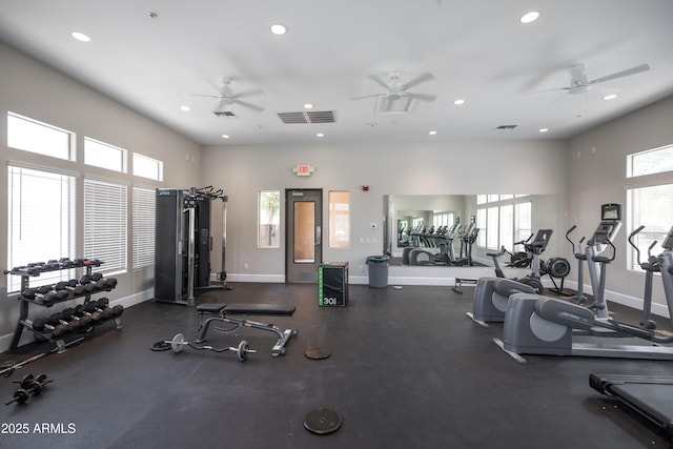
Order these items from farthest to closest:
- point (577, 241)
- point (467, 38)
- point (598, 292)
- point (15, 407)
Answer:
point (577, 241) > point (598, 292) > point (467, 38) > point (15, 407)

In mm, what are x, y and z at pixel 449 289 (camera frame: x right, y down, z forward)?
(2463, 1421, 6117)

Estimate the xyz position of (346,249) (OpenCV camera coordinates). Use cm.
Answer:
(24, 60, 669)

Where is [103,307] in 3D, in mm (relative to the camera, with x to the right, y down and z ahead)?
(-3060, 1091, 3688)

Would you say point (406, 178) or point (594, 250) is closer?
point (594, 250)

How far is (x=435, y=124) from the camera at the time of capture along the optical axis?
538 centimetres

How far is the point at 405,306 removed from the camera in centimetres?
487

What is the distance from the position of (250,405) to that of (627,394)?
283 cm

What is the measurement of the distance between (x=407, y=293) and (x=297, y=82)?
14.3 feet

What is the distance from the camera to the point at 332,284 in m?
4.91

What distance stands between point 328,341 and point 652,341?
352 cm

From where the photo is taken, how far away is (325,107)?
15.3ft

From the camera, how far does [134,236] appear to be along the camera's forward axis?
4.86m

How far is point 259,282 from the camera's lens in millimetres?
6727

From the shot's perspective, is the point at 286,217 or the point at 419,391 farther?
the point at 286,217

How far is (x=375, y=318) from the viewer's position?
427cm

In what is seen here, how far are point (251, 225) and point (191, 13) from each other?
15.4ft

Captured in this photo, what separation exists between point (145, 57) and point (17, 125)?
1.66 metres

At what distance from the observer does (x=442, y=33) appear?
2848 mm

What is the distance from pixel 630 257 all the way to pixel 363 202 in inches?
194

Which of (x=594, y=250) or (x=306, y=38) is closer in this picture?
(x=306, y=38)

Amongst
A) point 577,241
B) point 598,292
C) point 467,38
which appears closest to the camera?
point 467,38

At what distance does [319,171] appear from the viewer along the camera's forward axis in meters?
6.71
